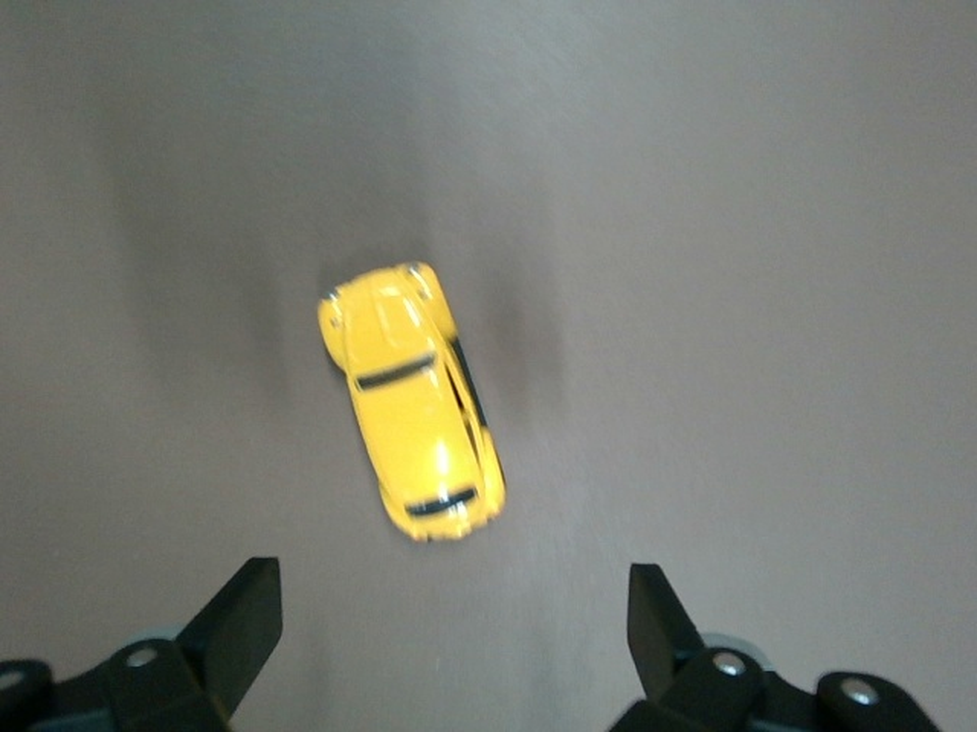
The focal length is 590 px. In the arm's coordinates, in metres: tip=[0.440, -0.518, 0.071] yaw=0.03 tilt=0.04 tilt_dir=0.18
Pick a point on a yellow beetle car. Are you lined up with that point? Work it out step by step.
Yellow beetle car: at (388, 328)
Spot straight below the gripper: (459, 530)
Error right in the image: about -0.022 m
Error up in the image: about 0.075 m
Image right, in the arm's axes = (cos(yaw), sin(yaw)) = (cos(0.03), sin(0.03)) = (1.000, 0.030)
Image up, in the arm's axes = (-sin(yaw), cos(yaw)) = (-0.030, 1.000)
Move = error right * image right + error up * image up = -0.022 * (1.000, 0.030) + 0.075 * (-0.030, 1.000) = (-0.024, 0.074) m
Goal = tip + move = (0.440, -0.518) + (-0.024, 0.074) = (0.416, -0.444) m
Length of the move = sqrt((-0.024)^2 + 0.074^2) = 0.078 m
Lined up (within 0.02 m)? 0.078 >= 0.02, so no
